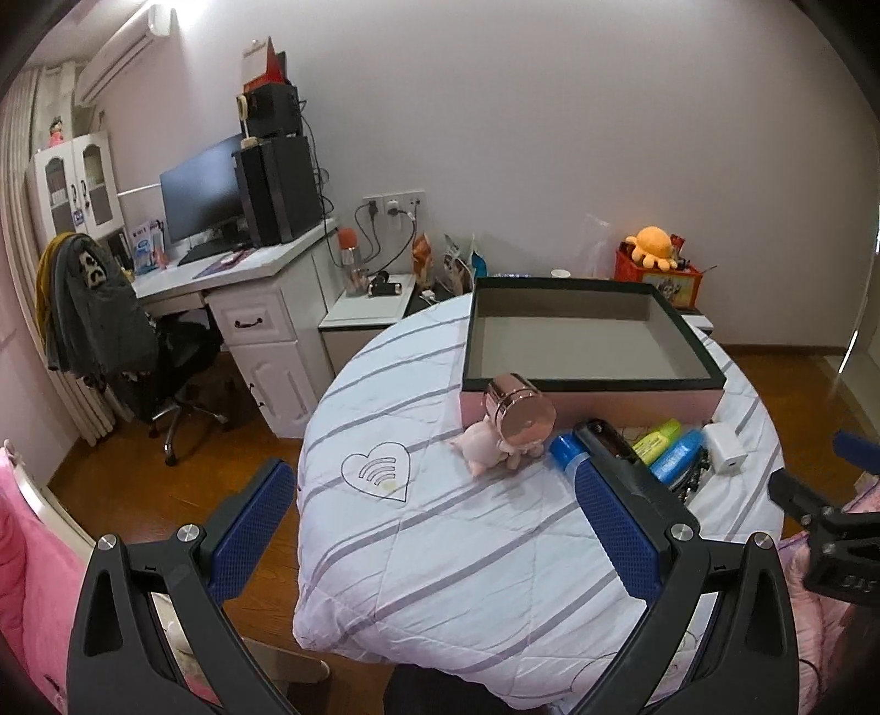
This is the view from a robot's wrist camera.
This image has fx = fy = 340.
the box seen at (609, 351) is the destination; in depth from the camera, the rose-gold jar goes farther
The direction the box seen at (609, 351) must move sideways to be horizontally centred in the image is left.
